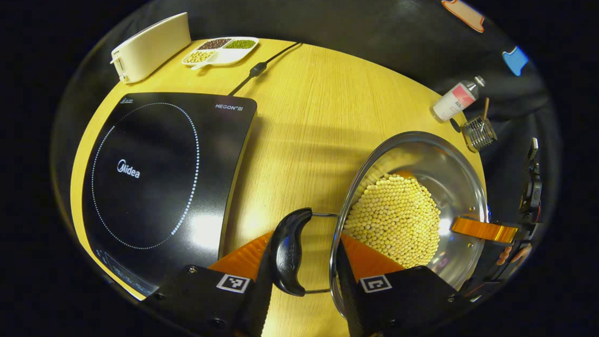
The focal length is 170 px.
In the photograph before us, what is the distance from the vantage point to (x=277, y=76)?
0.27m

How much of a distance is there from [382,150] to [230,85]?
26.8cm

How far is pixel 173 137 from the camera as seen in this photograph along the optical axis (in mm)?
149

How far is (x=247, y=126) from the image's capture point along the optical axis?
0.554 ft

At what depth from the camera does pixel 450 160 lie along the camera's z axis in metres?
0.17

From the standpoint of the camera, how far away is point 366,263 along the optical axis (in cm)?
8.5

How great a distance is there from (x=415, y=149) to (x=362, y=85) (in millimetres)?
222

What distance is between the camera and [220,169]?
0.486 feet

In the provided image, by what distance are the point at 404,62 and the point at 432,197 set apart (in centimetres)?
38.4

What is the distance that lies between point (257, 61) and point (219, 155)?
0.26 m

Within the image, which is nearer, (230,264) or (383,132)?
(230,264)

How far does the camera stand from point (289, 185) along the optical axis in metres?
0.21

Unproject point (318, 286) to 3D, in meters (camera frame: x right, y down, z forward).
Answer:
(0.022, 0.171, 0.169)

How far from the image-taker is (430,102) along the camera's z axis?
0.35 meters

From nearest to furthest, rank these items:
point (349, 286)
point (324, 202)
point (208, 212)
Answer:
point (349, 286)
point (208, 212)
point (324, 202)

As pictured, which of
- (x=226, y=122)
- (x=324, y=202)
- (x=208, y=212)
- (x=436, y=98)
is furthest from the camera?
(x=436, y=98)

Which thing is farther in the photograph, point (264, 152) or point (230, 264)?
point (264, 152)

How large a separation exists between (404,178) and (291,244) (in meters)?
0.18

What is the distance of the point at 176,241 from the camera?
4.57 inches

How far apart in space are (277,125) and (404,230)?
0.791ft

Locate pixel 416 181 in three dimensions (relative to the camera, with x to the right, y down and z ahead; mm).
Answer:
(168, 23, 206)

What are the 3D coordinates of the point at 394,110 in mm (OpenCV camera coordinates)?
(197, -138, 298)

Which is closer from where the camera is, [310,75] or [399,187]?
[399,187]
